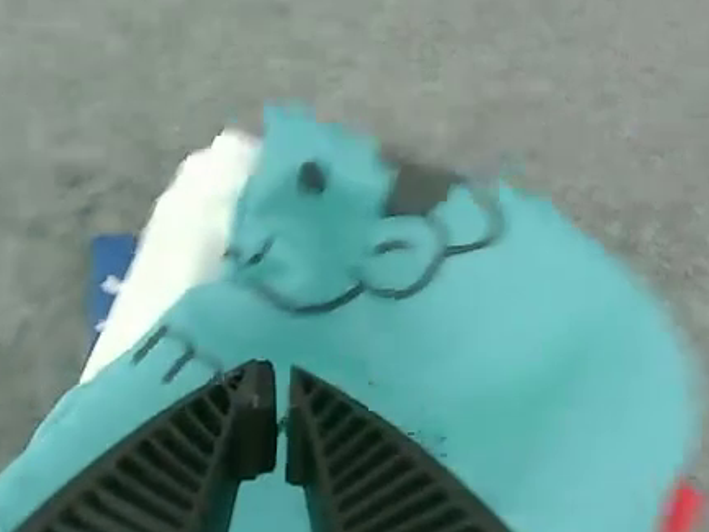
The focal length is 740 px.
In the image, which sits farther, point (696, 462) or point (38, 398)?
point (696, 462)

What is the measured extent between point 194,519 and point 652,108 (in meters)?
0.351

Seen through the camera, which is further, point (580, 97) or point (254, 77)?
point (580, 97)

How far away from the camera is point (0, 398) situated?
21.0 centimetres

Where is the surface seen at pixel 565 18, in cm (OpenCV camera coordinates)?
(10.7, -12.6, 37.7)

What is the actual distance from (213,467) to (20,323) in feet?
0.472

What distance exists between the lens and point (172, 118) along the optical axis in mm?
265

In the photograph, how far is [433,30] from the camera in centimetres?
33.6

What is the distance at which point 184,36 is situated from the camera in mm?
280

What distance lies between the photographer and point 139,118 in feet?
0.852

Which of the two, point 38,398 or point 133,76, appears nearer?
point 38,398

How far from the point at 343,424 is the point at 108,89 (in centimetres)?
19.1

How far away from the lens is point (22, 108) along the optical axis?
0.798 ft

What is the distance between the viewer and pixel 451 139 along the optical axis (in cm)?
31.6

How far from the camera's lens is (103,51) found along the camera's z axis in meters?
0.263

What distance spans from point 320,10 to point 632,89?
169 millimetres

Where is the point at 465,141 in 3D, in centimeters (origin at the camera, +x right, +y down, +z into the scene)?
(4.8, -5.4, 31.9)

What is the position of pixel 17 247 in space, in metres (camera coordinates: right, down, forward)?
(-0.105, -0.006, 0.227)

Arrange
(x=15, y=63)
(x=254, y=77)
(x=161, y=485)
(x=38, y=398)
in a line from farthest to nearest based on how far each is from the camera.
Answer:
1. (x=254, y=77)
2. (x=15, y=63)
3. (x=38, y=398)
4. (x=161, y=485)

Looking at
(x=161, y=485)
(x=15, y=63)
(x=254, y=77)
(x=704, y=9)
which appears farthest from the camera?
(x=704, y=9)

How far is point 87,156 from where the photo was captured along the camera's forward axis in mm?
247

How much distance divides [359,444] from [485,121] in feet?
0.804

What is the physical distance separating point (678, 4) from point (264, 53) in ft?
0.860
